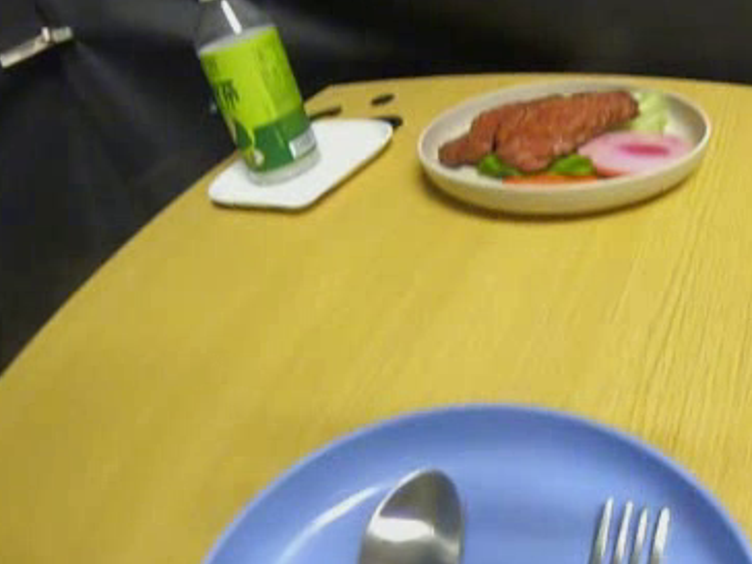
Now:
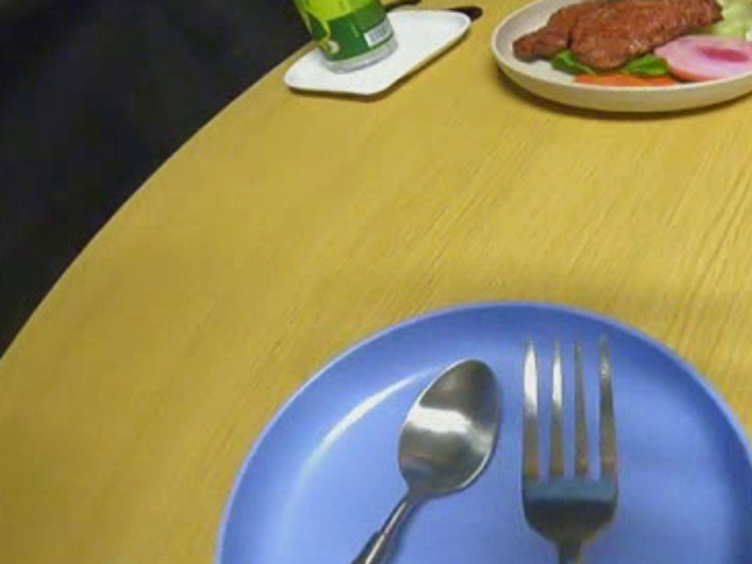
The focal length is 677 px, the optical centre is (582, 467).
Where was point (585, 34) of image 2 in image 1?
[510, 136]
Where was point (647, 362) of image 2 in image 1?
[612, 454]
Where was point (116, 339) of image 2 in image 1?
[48, 458]
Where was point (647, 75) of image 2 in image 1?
[573, 174]
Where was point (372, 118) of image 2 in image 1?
[301, 232]
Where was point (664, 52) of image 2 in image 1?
[587, 151]
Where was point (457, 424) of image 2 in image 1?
[421, 533]
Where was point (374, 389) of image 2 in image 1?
[328, 503]
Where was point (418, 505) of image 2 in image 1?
out of view
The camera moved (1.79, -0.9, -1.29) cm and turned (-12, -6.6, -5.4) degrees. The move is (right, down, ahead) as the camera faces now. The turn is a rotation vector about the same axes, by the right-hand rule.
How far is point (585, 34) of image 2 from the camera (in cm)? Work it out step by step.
In image 1: (510, 136)
Lens distortion: too large to triangulate
Depth ≈ 35.2 cm
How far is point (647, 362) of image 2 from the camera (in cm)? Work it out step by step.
In image 1: (612, 454)
Lens distortion: too large to triangulate
Depth ≈ 24.3 cm
